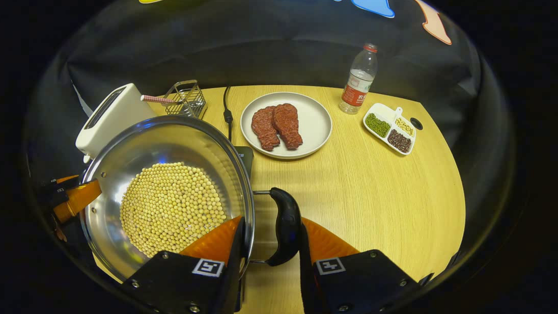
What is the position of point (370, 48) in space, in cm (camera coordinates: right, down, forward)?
(21.3, -27.1, 24.3)

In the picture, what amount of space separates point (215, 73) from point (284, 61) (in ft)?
0.748

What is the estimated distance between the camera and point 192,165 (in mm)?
224

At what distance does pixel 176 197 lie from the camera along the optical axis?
0.646 ft

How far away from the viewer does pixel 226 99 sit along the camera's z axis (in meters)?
0.457

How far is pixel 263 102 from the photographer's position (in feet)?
1.345

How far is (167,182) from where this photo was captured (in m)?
0.209

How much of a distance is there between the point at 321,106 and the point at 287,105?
8.7cm

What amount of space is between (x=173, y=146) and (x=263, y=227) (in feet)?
0.698

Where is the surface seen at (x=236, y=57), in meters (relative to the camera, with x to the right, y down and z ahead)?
(-0.121, -0.340, 0.394)

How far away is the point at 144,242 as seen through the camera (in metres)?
0.144

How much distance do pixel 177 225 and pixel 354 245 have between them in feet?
0.965

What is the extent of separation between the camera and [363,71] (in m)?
0.297

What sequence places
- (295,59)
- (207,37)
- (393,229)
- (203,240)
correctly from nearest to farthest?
(203,240) < (393,229) < (207,37) < (295,59)

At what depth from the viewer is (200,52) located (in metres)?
0.350

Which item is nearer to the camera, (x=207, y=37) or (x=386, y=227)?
(x=386, y=227)

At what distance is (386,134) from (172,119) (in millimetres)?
463

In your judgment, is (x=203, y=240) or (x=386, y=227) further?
(x=386, y=227)

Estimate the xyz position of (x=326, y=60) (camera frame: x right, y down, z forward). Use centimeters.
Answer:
(15.2, -33.3, 40.6)

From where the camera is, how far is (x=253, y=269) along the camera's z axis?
21.4 centimetres

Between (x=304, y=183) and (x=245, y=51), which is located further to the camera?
(x=245, y=51)

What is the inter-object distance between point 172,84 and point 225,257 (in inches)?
23.50

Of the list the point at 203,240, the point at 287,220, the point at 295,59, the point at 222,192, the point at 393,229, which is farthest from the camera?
the point at 295,59
